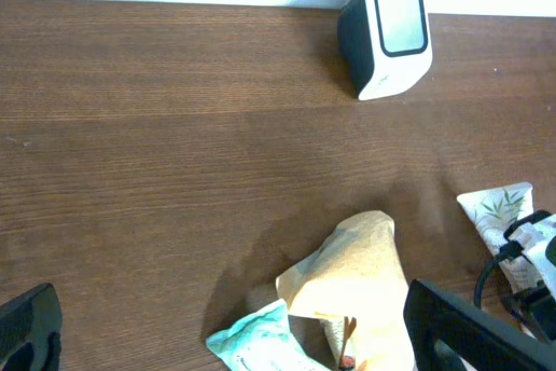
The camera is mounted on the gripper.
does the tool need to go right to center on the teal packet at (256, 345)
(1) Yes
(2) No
1

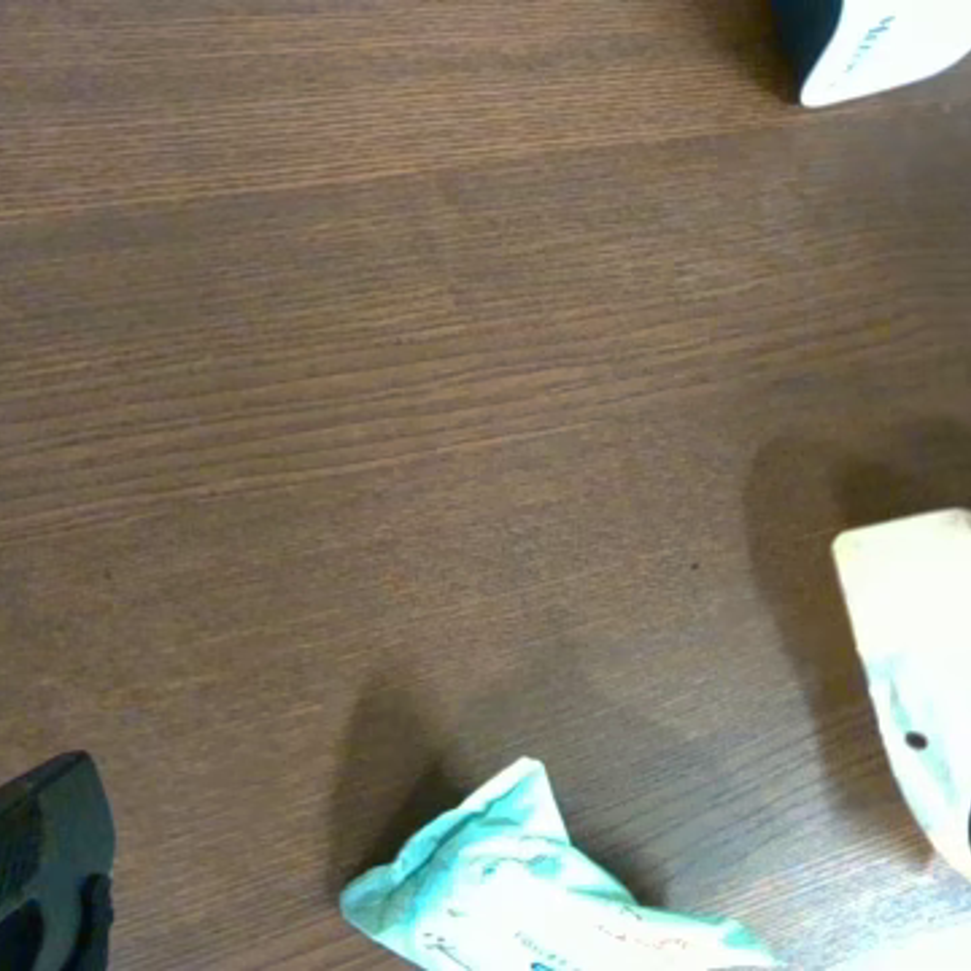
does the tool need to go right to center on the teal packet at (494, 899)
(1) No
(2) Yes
1

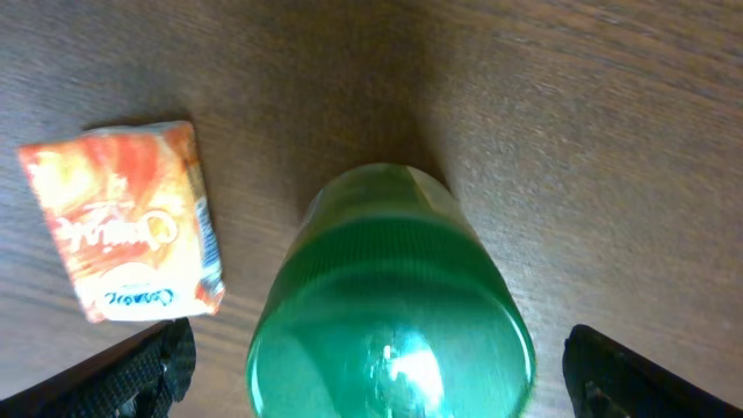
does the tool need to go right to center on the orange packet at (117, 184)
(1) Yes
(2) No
2

